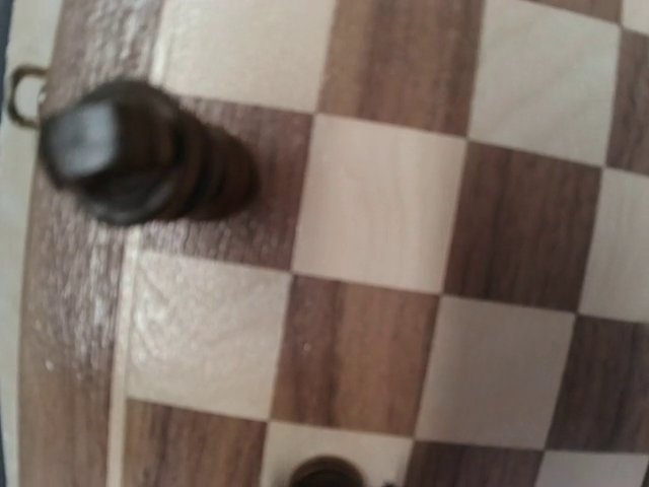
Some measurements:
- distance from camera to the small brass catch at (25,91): 0.104m
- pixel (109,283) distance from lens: 0.099m
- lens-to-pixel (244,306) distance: 0.099m
